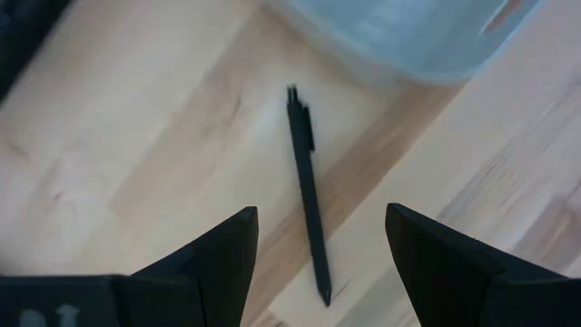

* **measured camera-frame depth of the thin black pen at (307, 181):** 0.191 metres
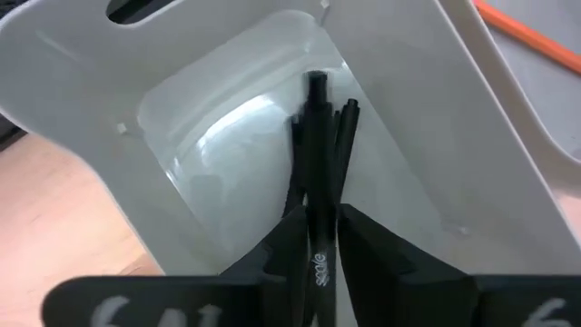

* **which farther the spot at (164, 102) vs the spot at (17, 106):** The spot at (164, 102)
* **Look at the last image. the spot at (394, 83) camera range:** 0.146 metres
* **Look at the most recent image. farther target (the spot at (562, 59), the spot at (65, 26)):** The spot at (562, 59)
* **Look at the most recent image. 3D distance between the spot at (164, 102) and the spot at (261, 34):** 0.068 metres
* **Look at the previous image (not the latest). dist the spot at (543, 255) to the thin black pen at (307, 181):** 0.163 metres
